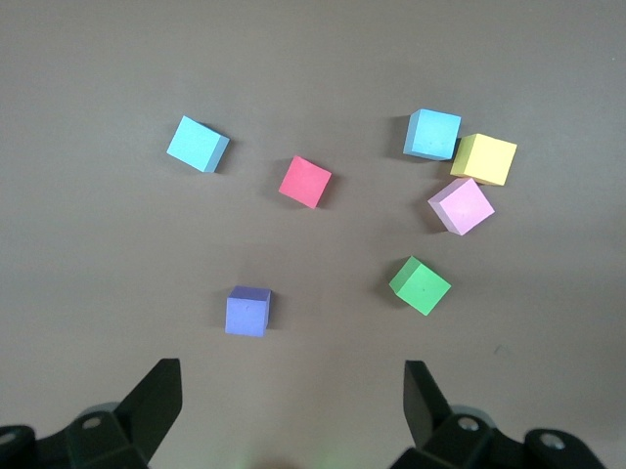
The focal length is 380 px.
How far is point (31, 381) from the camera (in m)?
0.67
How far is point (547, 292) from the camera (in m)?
0.64
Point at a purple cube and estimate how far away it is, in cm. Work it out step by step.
Pixel: (248, 302)
Endpoints: (245, 334), (250, 287)
Apparent size = sqrt((250 - 245)^2 + (334 - 287)^2) = 47 px
Actual size ≈ 7.6 cm
Depth = focal length * actual size / apparent size = 380 * 7.6 / 47 = 61.4 cm
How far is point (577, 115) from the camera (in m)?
0.59
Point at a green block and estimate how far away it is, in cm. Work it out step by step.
Pixel: (416, 283)
Endpoints: (399, 271), (438, 301)
Apparent size = sqrt((438 - 399)^2 + (301 - 271)^2) = 49 px
Actual size ≈ 7.4 cm
Depth = focal length * actual size / apparent size = 380 * 7.4 / 49 = 57.4 cm
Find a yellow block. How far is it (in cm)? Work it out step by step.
Pixel: (483, 158)
Endpoints: (456, 151), (509, 167)
Apparent size = sqrt((509 - 456)^2 + (167 - 151)^2) = 55 px
Actual size ≈ 7.7 cm
Depth = focal length * actual size / apparent size = 380 * 7.7 / 55 = 53.2 cm
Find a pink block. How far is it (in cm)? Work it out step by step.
Pixel: (462, 205)
Endpoints: (441, 220), (481, 192)
Apparent size = sqrt((481 - 441)^2 + (220 - 192)^2) = 49 px
Actual size ≈ 7.0 cm
Depth = focal length * actual size / apparent size = 380 * 7.0 / 49 = 54.3 cm
